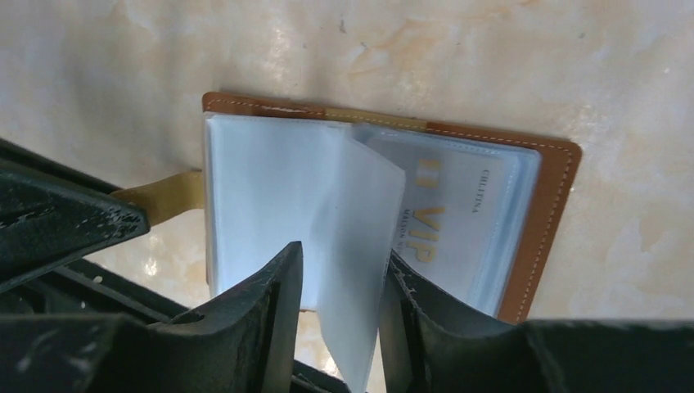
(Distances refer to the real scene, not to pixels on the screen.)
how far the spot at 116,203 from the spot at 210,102 roughly 2.4in
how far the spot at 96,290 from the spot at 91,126 roughly 5.0in
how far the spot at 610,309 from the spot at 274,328 roughly 5.7in
